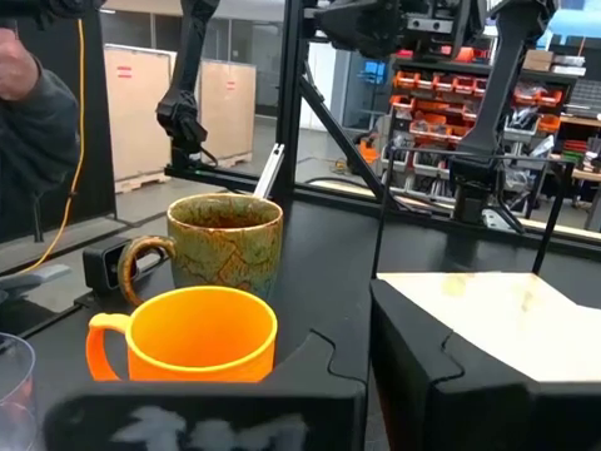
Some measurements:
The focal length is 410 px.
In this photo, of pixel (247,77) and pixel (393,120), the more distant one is pixel (247,77).
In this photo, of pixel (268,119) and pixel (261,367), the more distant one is pixel (268,119).
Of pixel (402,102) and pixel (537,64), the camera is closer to pixel (537,64).
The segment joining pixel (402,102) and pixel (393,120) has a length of 0.12 meters.
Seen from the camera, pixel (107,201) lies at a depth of 2.67 meters.
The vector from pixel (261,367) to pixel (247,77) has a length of 3.97 meters.
